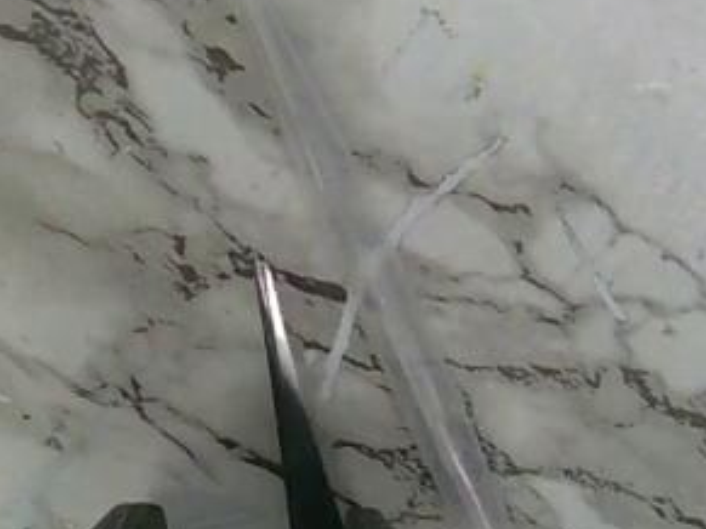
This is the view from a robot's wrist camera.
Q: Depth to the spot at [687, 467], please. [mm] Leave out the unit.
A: 151
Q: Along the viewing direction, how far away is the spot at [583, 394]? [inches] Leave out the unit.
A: 5.8
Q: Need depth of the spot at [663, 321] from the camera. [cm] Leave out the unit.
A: 14.6
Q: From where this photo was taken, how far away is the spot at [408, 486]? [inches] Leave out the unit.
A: 6.0
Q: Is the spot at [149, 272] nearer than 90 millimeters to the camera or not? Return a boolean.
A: False
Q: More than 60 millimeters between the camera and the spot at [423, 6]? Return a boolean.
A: True
